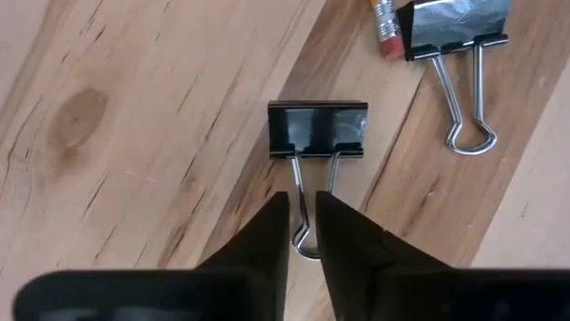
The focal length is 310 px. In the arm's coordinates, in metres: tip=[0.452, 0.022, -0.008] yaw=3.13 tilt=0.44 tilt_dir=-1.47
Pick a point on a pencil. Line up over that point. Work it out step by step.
Pencil: at (383, 25)
Spot straight below the gripper: (306, 202)
Gap right in the image: about 0.027 m
Gap up in the image: about 0.061 m
Image right, in the arm's axes = (cos(yaw), sin(yaw)) = (cos(3.13), sin(3.13)) = (-1.000, 0.012)
Image up, in the arm's axes = (-sin(yaw), cos(yaw)) = (-0.012, -1.000)
Move = gap right * image right + gap up * image up = 0.027 * (-1.000, 0.012) + 0.061 * (-0.012, -1.000) = (-0.028, -0.061) m
New position = tip + move = (0.452, 0.022) + (-0.028, -0.061) = (0.424, -0.039) m
Distance to move = sqrt((-0.028)^2 + (-0.061)^2) = 0.067 m
Lined up already (within 0.02 m)? 0.067 >= 0.02, so no
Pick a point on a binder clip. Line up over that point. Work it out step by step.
Binder clip: at (452, 22)
Spot straight below the gripper: (306, 202)
Gap right in the image: about 0.048 m
Gap up in the image: about 0.060 m
Image right, in the arm's axes = (cos(yaw), sin(yaw)) = (cos(3.13), sin(3.13)) = (-1.000, 0.012)
Image up, in the arm's axes = (-sin(yaw), cos(yaw)) = (-0.012, -1.000)
Move = gap right * image right + gap up * image up = 0.048 * (-1.000, 0.012) + 0.060 * (-0.012, -1.000) = (-0.049, -0.059) m
New position = tip + move = (0.452, 0.022) + (-0.049, -0.059) = (0.403, -0.037) m
Distance to move = sqrt((-0.049)^2 + (-0.059)^2) = 0.077 m
Lined up already (within 0.02 m)? 0.077 >= 0.02, so no
